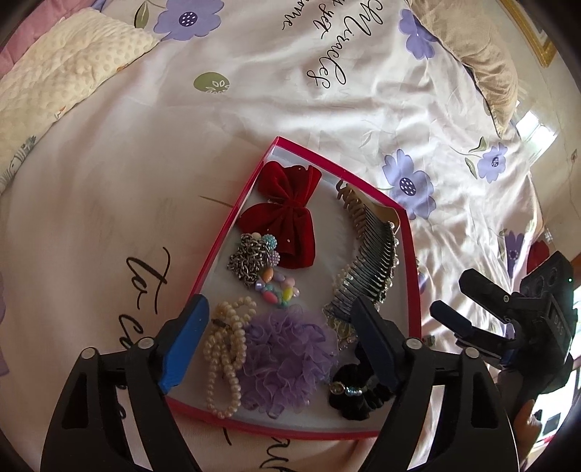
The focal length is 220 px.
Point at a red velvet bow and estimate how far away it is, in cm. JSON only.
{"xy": [287, 218], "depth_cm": 20.3}
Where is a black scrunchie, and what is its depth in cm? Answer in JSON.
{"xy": [356, 401], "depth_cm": 13.4}
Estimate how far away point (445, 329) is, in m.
0.240
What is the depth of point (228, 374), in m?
0.113
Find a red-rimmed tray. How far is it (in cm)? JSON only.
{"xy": [232, 214], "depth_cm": 17.3}
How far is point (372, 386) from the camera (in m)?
0.150
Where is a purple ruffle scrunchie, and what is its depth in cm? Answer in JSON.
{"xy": [287, 356], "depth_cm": 12.9}
